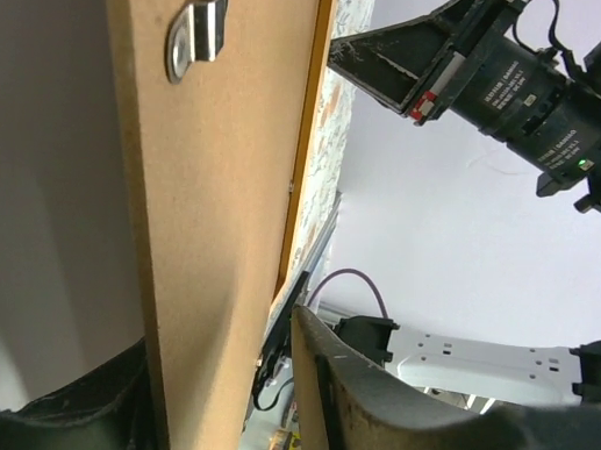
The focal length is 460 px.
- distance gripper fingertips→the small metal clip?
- That's about 9.5 centimetres.
